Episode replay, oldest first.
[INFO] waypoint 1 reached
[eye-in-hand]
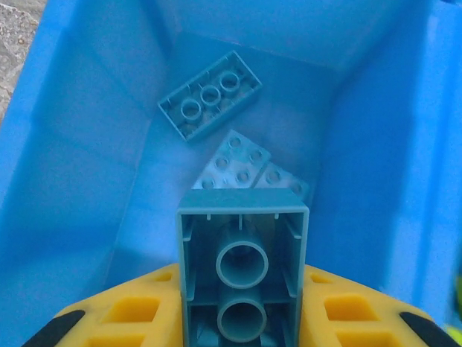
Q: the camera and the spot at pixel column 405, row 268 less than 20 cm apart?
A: Yes.
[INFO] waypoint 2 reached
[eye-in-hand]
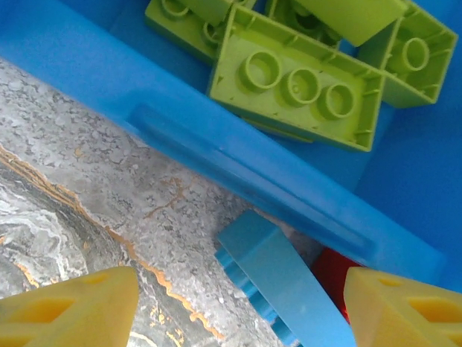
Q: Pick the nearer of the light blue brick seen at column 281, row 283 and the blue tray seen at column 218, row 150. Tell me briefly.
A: Should be the blue tray.
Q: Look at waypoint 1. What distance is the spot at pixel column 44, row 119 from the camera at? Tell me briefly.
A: The depth is 10.7 cm.
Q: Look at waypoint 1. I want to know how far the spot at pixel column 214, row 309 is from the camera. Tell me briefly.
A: About 7.8 cm.
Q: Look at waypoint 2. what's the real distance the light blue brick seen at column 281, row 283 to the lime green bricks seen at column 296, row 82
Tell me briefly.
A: Approximately 7.2 cm.
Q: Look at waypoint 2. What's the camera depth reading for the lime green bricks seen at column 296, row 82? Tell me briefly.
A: About 10.5 cm from the camera.
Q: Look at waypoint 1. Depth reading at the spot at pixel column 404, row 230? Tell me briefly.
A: 9.7 cm.
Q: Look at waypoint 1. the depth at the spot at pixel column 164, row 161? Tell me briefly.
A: Roughly 21.0 cm from the viewpoint.
